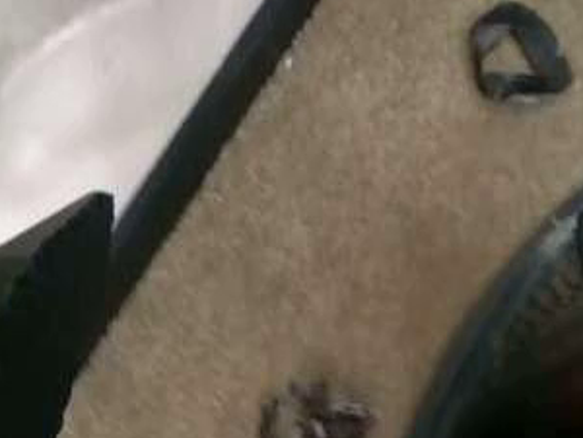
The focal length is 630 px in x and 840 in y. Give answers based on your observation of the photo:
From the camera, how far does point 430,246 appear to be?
1.376ft

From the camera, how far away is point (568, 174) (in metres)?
0.421

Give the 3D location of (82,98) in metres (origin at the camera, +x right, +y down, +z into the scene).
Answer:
(-0.102, -0.044, 0.308)

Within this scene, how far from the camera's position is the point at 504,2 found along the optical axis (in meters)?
0.450

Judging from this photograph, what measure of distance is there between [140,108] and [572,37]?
299 millimetres

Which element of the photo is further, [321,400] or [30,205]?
[321,400]

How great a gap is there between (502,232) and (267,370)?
16.9cm

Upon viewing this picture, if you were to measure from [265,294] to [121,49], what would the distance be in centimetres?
16.2

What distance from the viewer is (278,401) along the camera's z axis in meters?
0.402

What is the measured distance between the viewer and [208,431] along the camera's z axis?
0.402 meters

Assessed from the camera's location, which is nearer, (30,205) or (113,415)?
(30,205)

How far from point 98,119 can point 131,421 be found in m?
0.158

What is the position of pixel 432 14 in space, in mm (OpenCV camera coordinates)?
(103, -111, 456)

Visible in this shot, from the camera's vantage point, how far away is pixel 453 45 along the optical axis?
1.475ft

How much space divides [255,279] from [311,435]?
0.085 metres

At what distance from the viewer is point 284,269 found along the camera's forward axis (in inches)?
16.70

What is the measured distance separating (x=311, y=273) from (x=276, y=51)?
4.70 inches

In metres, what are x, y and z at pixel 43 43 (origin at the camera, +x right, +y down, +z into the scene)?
(-0.099, -0.053, 0.253)

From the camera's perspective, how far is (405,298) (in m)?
0.412

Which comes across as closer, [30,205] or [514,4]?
[30,205]

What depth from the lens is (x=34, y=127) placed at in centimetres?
28.8
